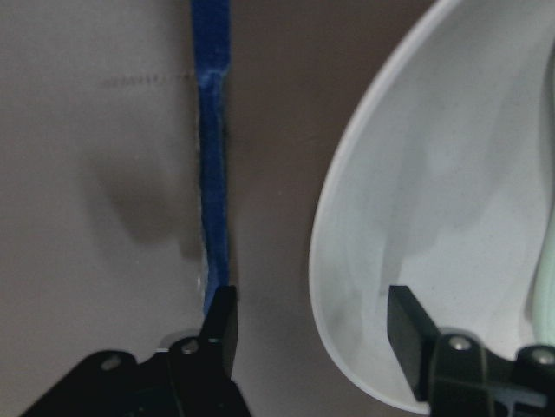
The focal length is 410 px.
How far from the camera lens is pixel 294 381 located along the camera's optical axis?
197 millimetres

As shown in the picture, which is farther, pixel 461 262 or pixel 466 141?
pixel 461 262

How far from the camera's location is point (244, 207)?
0.142 metres

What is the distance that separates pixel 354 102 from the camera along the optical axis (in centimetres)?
13.0

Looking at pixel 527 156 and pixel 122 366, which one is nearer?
pixel 122 366

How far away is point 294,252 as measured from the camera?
156mm

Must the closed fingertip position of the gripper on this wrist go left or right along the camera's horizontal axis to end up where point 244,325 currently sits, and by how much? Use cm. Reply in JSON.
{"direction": "left", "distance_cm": 2.8}

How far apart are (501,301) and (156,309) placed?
153mm

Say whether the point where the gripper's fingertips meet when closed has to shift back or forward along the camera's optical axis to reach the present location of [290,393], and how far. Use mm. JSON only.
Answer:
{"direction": "forward", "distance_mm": 42}

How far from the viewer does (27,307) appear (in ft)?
0.482

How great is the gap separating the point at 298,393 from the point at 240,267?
0.088m

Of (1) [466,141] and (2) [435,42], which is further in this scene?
(1) [466,141]

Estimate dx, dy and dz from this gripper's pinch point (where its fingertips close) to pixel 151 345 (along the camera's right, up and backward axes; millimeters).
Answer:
(-66, -18, -8)

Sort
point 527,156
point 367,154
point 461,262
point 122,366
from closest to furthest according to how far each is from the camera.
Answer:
1. point 122,366
2. point 367,154
3. point 527,156
4. point 461,262

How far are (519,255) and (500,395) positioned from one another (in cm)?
9.5

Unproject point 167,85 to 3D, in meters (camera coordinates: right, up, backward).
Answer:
(-0.034, 0.035, -0.117)

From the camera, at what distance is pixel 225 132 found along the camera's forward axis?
0.417ft

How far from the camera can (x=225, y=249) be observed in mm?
149

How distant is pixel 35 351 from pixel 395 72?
16.4 cm

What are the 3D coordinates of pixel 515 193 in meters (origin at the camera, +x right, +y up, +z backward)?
(0.089, 0.005, -0.156)

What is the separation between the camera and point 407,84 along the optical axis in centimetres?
11.8

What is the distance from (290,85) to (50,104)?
0.069 metres

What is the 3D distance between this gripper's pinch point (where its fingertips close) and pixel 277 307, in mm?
18

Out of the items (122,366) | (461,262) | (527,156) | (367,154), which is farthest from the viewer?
(461,262)

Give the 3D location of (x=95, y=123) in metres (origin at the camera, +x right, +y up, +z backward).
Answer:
(-0.055, 0.024, -0.119)

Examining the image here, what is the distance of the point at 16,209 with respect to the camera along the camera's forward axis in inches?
5.02

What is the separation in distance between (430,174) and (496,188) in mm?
30
